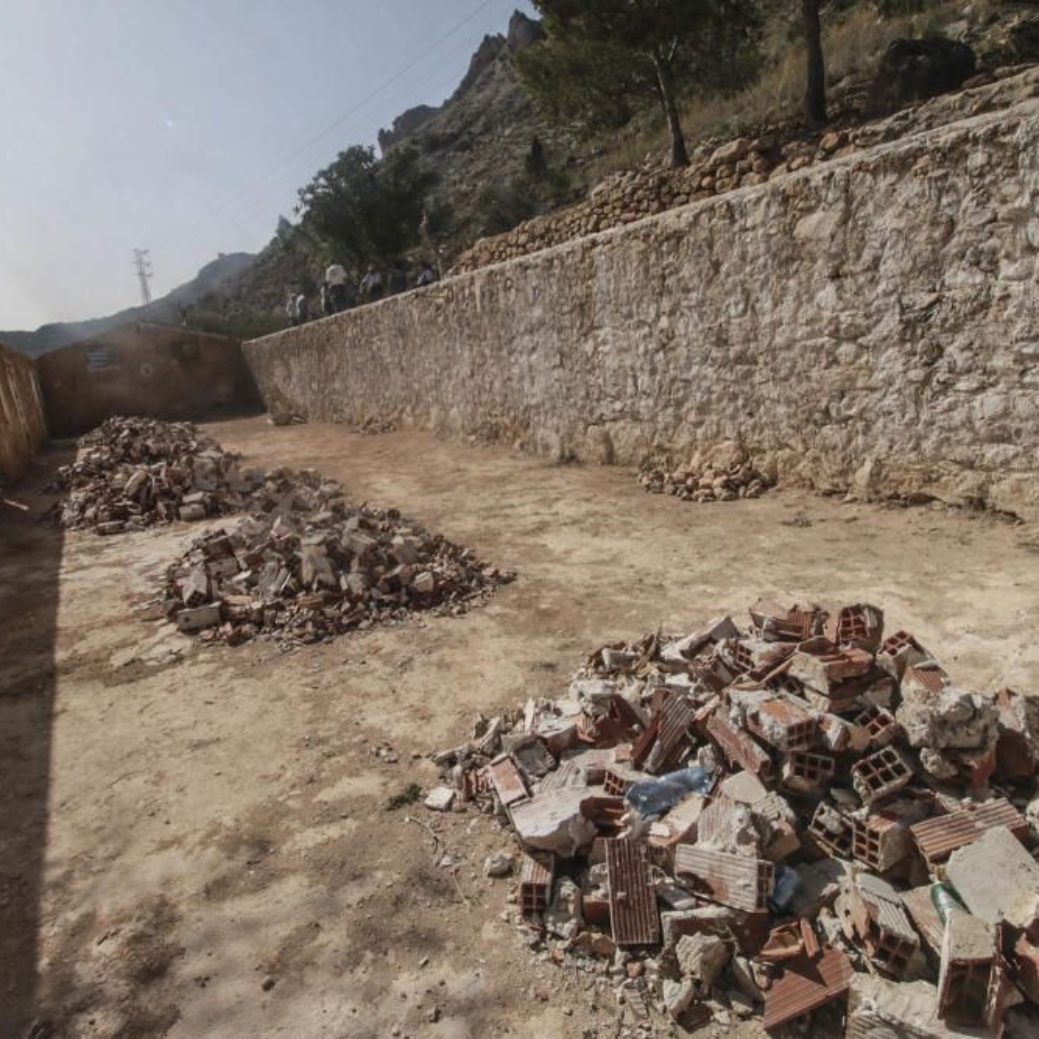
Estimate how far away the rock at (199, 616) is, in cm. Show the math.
Edges: (176, 623), (222, 614)
Real size ≈ 29.4 cm
Size in the image = √((222 - 176)² + (623 - 614)²) = 47 px
Focal length ≈ 700 px
Depth = focal length × real size / size in the image = 700 × 29.4 / 47 = 437.9 cm
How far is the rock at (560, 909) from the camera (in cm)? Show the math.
Edges: (575, 883), (554, 936)
Real size ≈ 15.8 cm
Size in the image = √((575 - 554)² + (936 - 883)²) = 57 px
Depth = focal length × real size / size in the image = 700 × 15.8 / 57 = 194.0 cm
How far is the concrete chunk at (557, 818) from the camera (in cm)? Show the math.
Edges: (511, 824), (593, 824)
Real size ≈ 24.7 cm
Size in the image = 593 - 511 = 82 px
Depth = focal length × real size / size in the image = 700 × 24.7 / 82 = 210.9 cm
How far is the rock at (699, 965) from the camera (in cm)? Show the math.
Edges: (674, 953), (731, 953)
Real size ≈ 14.1 cm
Size in the image = 731 - 674 = 57 px
Depth = focal length × real size / size in the image = 700 × 14.1 / 57 = 173.2 cm
